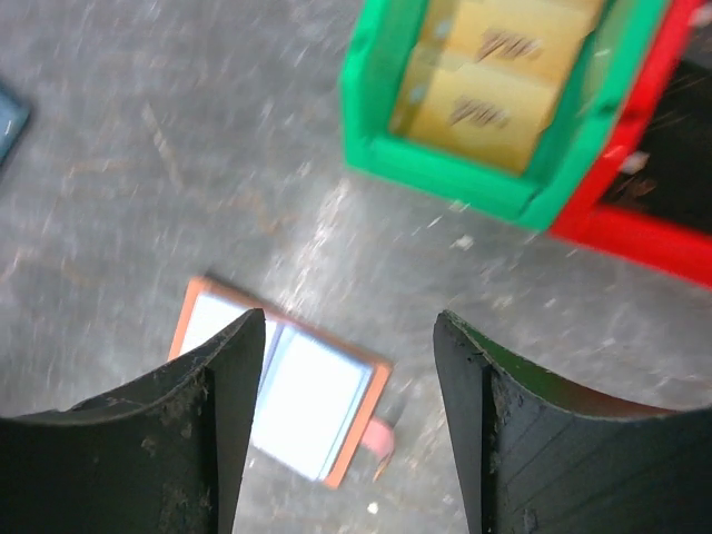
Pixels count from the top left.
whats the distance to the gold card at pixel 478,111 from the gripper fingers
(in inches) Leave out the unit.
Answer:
6.7
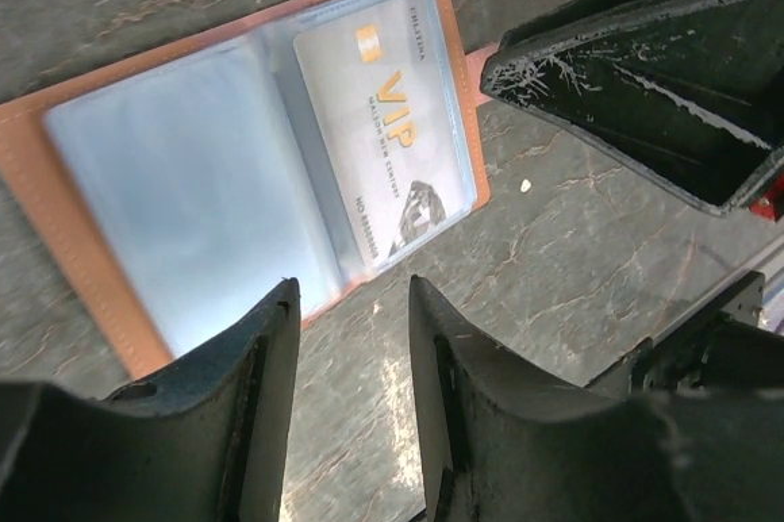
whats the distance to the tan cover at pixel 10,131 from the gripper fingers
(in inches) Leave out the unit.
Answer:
3.9
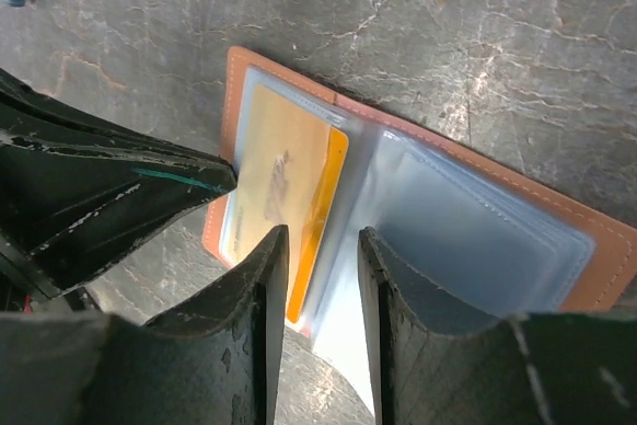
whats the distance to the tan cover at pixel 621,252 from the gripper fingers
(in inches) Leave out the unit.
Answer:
3.5
